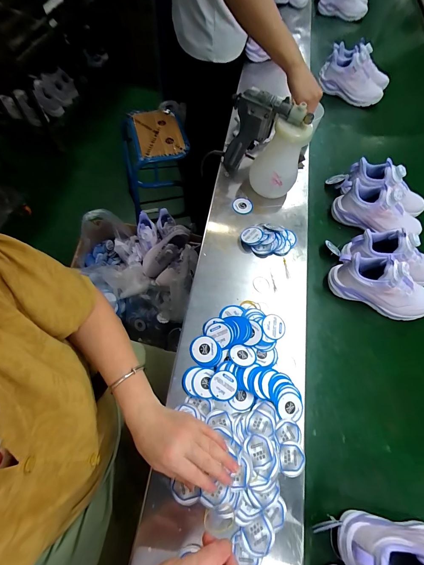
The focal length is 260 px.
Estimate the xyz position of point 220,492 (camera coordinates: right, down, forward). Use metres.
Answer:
(0.013, 0.304, 0.371)

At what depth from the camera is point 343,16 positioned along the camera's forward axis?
1.002m

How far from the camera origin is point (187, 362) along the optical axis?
451 mm

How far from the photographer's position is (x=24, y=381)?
0.796ft

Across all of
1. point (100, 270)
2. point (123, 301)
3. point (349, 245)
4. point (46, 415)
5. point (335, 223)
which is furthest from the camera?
point (123, 301)

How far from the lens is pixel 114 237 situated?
100.3 centimetres

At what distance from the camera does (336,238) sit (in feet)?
2.098

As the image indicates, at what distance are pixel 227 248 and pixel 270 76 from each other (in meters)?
0.693

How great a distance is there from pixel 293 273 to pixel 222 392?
29.2 cm

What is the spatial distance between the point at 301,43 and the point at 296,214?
81.6 cm

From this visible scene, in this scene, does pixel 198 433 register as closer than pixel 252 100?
Yes

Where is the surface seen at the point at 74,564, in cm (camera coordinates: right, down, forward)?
(-21.4, 43.9, 40.0)

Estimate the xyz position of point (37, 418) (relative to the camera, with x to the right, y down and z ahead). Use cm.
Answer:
(-18.3, 14.3, 26.9)

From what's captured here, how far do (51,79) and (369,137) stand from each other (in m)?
1.552

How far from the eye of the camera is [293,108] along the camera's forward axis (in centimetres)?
46.9

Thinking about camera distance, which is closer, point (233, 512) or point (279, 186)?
point (233, 512)

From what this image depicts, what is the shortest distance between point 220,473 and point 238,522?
0.093 metres

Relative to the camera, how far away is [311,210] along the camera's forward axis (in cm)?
64.1

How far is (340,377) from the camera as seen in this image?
497 millimetres

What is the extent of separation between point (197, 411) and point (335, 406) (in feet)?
0.850

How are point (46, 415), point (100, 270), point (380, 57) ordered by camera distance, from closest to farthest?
point (46, 415), point (100, 270), point (380, 57)

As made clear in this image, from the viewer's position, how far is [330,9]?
3.240ft

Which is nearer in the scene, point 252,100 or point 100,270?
point 252,100
